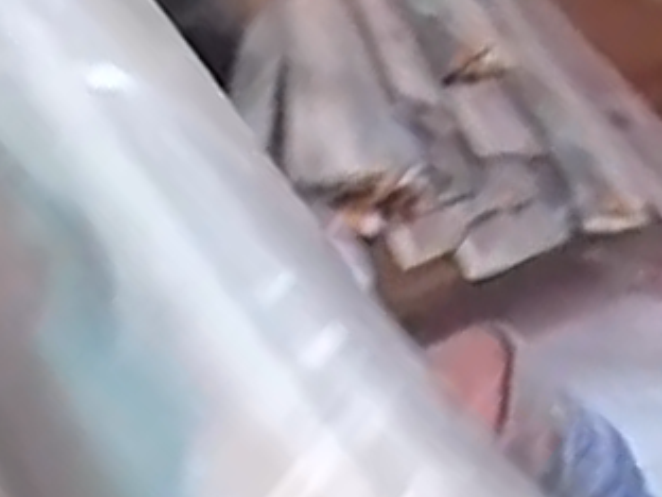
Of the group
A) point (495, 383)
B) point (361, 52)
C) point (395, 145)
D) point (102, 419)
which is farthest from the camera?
point (361, 52)

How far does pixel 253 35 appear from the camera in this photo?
2.398 feet

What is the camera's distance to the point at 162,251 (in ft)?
0.49

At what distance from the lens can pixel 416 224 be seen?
61.8cm

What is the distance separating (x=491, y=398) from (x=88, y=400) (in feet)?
0.31

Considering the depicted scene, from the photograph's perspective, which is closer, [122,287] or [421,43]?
[122,287]

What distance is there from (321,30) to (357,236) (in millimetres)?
147

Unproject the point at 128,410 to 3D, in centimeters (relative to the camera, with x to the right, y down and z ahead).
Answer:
(-1.8, 1.4, 12.9)

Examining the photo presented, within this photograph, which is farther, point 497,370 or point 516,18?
point 516,18

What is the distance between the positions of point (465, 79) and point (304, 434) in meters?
0.56

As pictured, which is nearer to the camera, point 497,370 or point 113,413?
point 113,413

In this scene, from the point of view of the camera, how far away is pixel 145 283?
14.5 cm

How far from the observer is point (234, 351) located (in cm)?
14.3

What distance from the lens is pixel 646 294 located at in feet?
2.24

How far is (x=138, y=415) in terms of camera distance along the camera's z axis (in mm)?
129

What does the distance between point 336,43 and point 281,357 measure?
0.58m

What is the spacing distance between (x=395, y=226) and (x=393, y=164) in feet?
0.09

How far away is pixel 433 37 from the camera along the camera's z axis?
0.73 m

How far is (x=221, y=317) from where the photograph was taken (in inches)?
5.74

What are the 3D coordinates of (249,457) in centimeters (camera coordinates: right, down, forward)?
(-0.7, 1.9, 13.1)

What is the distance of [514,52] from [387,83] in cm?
8.2

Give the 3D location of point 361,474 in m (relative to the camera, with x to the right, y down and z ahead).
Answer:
(0.003, 0.021, 0.135)

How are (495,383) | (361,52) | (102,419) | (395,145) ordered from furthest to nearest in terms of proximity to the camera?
(361,52), (395,145), (495,383), (102,419)
